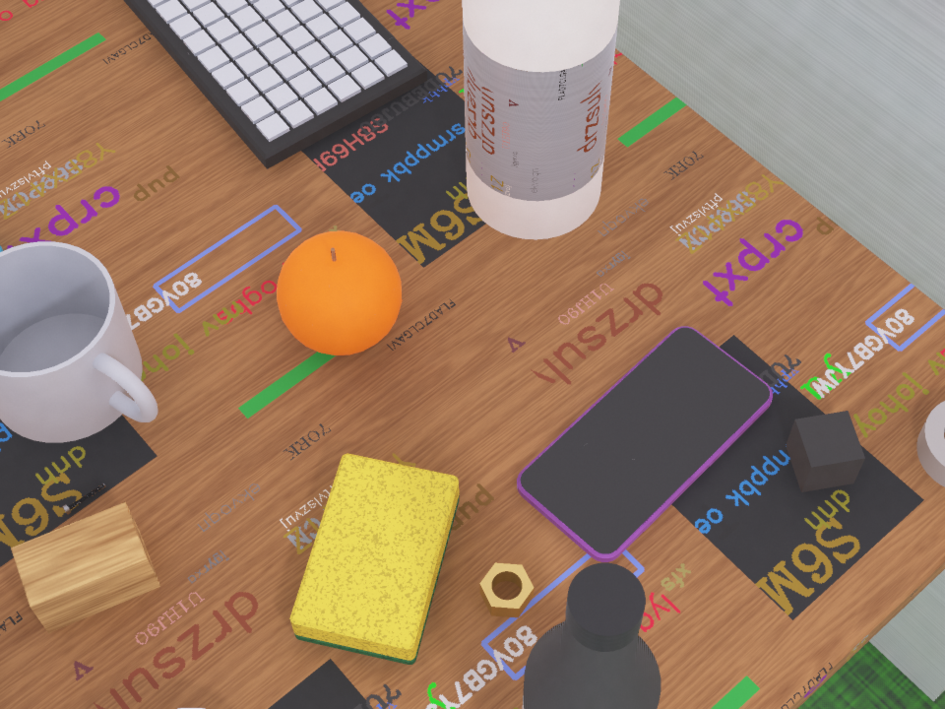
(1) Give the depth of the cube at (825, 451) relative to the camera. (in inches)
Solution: 32.3 inches.
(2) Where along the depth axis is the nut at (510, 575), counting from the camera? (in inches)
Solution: 31.8 inches.
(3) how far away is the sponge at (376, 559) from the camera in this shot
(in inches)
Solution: 31.3 inches.
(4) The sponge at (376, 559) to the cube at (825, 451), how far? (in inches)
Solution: 10.1 inches.
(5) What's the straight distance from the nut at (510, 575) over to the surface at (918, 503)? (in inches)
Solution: 9.4 inches.
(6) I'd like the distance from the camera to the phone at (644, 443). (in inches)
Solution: 33.5 inches.
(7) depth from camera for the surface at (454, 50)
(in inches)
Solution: 40.4 inches.
